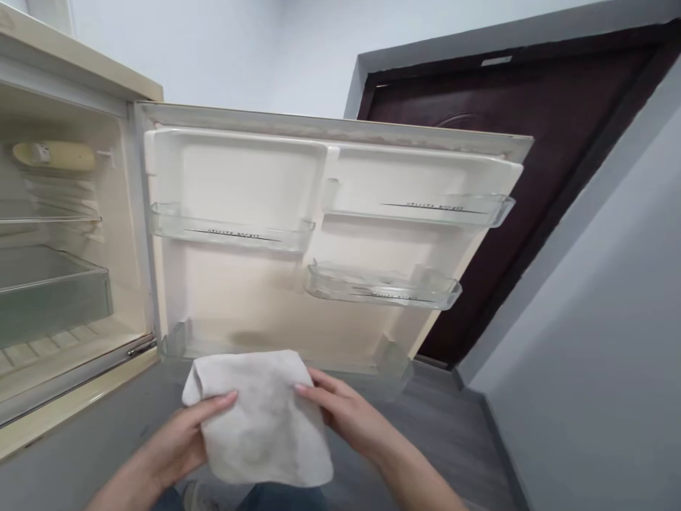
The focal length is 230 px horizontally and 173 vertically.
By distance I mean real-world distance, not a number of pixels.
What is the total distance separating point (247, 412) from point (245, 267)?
0.25 m

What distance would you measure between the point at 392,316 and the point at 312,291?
0.733ft

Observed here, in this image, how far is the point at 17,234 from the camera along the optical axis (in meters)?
0.38

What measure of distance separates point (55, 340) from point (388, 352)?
26.10 inches

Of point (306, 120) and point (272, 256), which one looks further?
point (272, 256)

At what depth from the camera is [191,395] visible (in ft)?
0.70

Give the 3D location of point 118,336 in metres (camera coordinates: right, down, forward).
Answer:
(-0.463, 0.234, 0.369)

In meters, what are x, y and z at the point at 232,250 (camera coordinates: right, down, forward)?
(-0.173, -0.010, 0.338)

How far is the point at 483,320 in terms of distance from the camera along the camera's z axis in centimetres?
162.8

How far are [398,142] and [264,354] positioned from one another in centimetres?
38.7

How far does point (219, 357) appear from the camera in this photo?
244 millimetres

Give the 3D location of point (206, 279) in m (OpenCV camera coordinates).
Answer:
(-0.231, 0.056, 0.351)

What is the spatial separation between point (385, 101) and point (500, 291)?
4.741 ft

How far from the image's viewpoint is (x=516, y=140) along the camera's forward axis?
0.36 meters

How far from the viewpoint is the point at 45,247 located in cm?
41.1

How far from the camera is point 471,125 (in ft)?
4.12

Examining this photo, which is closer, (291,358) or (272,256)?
(291,358)

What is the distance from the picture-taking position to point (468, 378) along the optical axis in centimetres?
158.7

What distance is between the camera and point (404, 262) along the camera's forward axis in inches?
16.55

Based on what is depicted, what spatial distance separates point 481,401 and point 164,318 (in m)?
1.86

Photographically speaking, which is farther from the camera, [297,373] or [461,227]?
[461,227]
